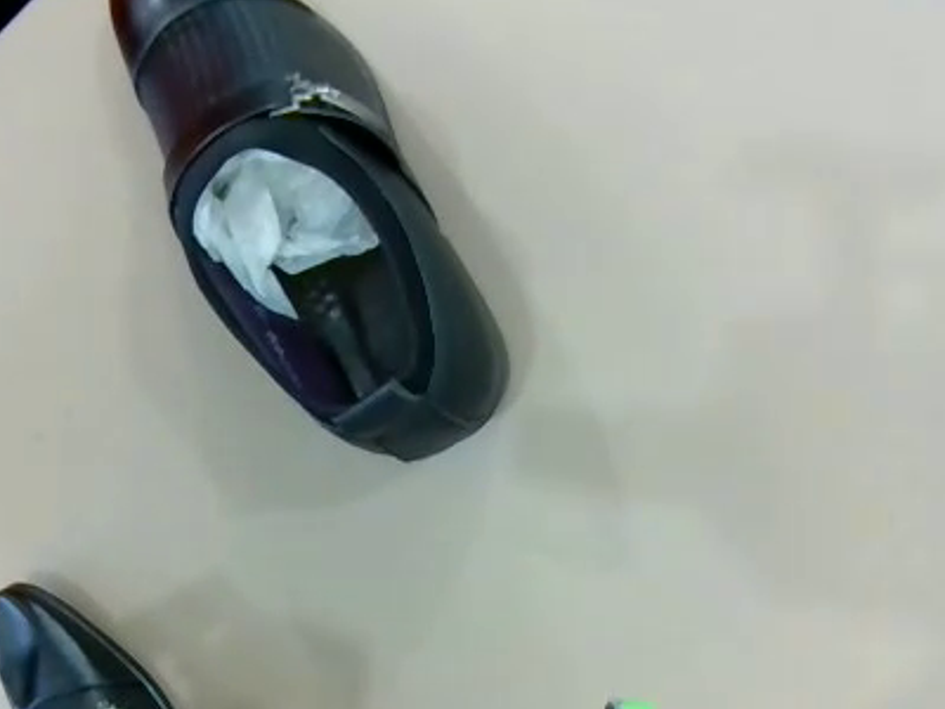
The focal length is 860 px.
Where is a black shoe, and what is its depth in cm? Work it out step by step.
Position in the image: (230, 38)
Endpoints: (188, 251), (397, 147)
Apparent size = √((397 - 188)² + (251 - 147)²) = 233 px
True size ≈ 8.5 cm
Distance = focal length × true size / apparent size = 860 × 8.5 / 233 = 31.4 cm
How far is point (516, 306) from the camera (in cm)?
34.3
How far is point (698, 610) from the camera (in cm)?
33.5
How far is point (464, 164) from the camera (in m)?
0.340
